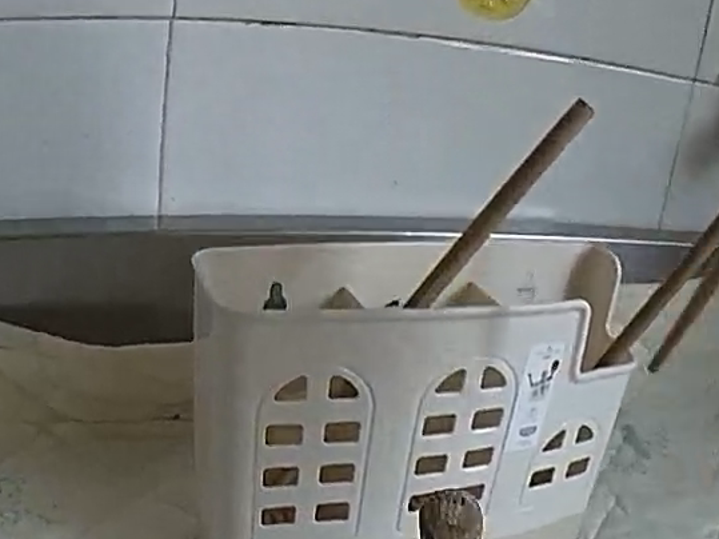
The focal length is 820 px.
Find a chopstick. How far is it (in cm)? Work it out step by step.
Location: (434, 283)
Edges: (413, 307), (587, 104)
Size in the image = √((587 − 413)² + (307 − 104)²) = 267 px
Actual size ≈ 9.4 cm
Distance from the camera = focal length × actual size / size in the image = 820 × 9.4 / 267 = 28.9 cm
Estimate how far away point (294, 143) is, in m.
0.43
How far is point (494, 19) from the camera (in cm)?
44.0
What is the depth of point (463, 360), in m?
0.31
